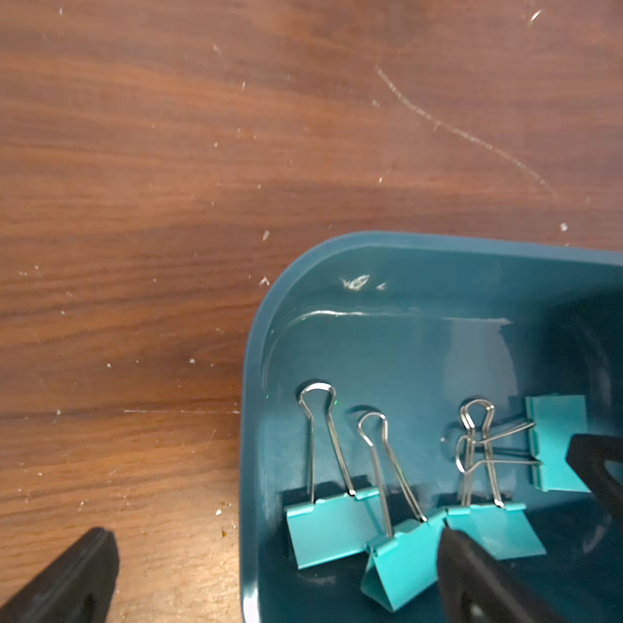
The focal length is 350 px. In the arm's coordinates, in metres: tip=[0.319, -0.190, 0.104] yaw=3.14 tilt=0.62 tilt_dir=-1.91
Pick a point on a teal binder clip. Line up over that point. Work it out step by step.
Teal binder clip: at (332, 524)
Spot straight below the gripper: (257, 502)
Gap right in the picture ≈ 0.047 m
Gap up in the picture ≈ -0.030 m
Picture right, in the arm's axes = (cos(yaw), sin(yaw)) = (cos(3.14), sin(3.14)) = (-1.000, 0.002)
Picture up, in the arm's axes = (-sin(yaw), cos(yaw)) = (-0.002, -1.000)
Move = gap right × picture right + gap up × picture up = 0.047 × (-1.000, 0.002) + (-0.030) × (-0.002, -1.000) = (-0.047, 0.030) m
New position = tip + move = (0.319, -0.190) + (-0.047, 0.030) = (0.272, -0.160) m
Distance to move = √((-0.047)² + 0.030²) = 0.056 m
Lined up already (within 0.02 m)? 0.056 ≥ 0.02, so no
